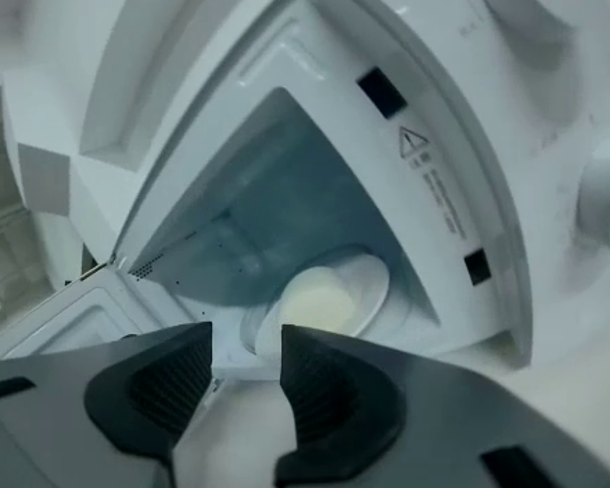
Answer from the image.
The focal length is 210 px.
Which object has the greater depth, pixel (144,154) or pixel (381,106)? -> Pixel (144,154), by depth.
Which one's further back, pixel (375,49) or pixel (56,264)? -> Pixel (56,264) is the farther one.
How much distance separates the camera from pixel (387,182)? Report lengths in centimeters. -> About 9.8 centimeters.
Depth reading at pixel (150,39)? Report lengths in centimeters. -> Pixel (150,39) sits about 29.2 centimeters away.
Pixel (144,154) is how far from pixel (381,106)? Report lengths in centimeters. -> About 74.2 centimeters.
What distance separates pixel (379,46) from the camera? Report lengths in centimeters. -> I'd say 6.8 centimeters.
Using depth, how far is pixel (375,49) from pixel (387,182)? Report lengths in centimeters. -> The distance is about 5.9 centimeters.
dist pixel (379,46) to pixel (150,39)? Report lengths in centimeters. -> Around 64.4 centimeters.
